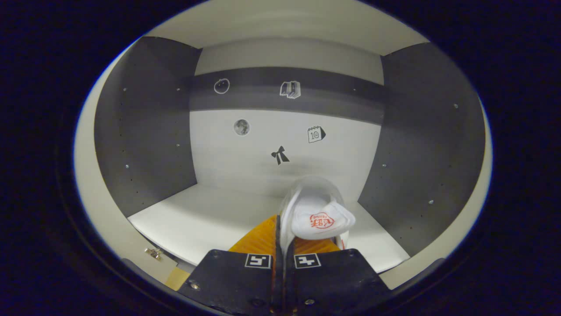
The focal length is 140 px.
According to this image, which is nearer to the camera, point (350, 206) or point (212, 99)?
point (212, 99)

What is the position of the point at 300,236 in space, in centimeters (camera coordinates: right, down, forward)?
(1.6, 7.1, 10.0)

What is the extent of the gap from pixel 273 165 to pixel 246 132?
4.29 inches

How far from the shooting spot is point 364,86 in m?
0.236

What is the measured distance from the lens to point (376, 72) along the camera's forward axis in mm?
214

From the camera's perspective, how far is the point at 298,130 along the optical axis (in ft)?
0.965

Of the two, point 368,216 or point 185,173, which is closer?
point 368,216

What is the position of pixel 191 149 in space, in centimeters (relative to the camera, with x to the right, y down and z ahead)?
(-25.3, -3.7, 33.8)

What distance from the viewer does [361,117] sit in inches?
10.47

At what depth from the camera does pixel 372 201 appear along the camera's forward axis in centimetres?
26.9

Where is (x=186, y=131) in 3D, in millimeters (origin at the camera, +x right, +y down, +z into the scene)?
(-253, -91, 304)

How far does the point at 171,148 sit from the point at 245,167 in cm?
20.0

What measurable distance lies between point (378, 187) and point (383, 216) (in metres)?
0.078

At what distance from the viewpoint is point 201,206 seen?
0.262m

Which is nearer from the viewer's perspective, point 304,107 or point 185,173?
point 304,107

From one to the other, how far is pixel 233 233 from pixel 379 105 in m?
0.426

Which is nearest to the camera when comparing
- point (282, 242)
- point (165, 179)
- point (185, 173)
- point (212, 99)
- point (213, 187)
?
point (282, 242)

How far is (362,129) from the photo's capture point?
0.275 metres

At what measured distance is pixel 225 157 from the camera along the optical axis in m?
0.336

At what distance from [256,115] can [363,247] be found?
14.34 inches

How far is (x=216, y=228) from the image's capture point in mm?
201

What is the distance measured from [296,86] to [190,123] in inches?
11.40

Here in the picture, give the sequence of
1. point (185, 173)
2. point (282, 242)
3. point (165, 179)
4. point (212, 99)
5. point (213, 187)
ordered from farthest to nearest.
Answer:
point (213, 187)
point (185, 173)
point (212, 99)
point (165, 179)
point (282, 242)
